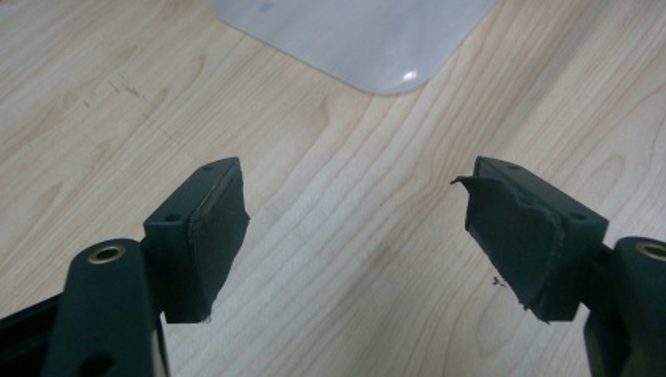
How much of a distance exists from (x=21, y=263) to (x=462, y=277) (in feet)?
0.74

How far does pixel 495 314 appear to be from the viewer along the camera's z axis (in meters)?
0.13

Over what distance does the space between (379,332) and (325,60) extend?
152 mm

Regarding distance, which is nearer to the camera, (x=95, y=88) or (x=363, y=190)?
(x=363, y=190)

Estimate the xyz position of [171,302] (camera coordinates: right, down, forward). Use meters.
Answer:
(-0.037, 0.026, 0.077)

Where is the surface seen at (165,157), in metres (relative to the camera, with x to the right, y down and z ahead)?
(-0.097, -0.018, 0.196)

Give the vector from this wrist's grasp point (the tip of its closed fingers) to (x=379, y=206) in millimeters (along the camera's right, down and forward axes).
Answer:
(12, 6, 47)

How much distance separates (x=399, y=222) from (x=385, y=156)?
1.39 inches

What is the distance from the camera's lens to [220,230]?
0.291 ft

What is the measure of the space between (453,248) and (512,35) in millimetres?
128

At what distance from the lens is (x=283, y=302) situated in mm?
148

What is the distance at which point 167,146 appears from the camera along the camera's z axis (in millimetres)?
199

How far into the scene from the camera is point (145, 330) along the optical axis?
53 mm

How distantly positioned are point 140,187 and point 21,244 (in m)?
0.07

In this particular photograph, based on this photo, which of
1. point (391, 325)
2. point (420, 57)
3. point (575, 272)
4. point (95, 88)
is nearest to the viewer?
point (575, 272)

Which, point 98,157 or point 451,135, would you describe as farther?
point 98,157

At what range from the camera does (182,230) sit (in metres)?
0.07

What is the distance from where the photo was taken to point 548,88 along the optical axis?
0.17 metres

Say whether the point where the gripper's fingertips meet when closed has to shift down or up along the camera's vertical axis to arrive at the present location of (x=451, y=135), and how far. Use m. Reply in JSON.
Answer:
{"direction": "up", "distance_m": 0.028}

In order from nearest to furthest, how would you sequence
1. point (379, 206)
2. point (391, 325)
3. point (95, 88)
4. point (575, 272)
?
point (575, 272), point (391, 325), point (379, 206), point (95, 88)

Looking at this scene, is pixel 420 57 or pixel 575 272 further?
pixel 420 57

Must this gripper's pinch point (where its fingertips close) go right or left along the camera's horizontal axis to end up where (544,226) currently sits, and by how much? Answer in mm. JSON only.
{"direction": "right", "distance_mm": 37}

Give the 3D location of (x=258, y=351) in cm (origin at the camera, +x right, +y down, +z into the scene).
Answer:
(-3.1, 6.8, 14.2)

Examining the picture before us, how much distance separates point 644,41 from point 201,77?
0.25m

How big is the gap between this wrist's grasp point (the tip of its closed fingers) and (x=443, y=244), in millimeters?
56

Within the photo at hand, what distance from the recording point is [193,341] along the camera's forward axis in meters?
0.15

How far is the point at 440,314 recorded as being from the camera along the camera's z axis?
0.14m
